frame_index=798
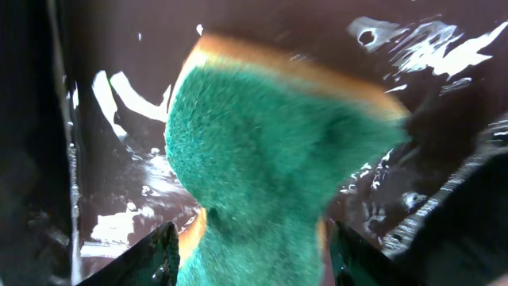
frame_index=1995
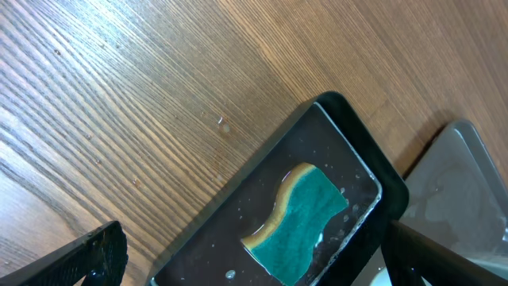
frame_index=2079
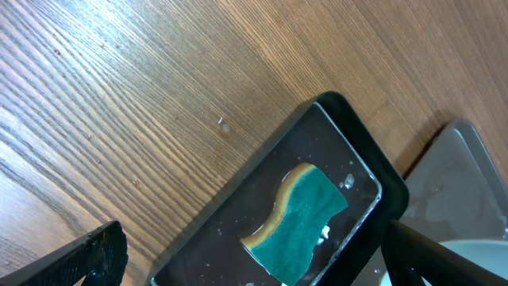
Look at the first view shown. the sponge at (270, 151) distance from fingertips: 33 mm.
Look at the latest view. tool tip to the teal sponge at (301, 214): 183 mm.
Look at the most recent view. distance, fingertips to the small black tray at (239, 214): 183 mm.
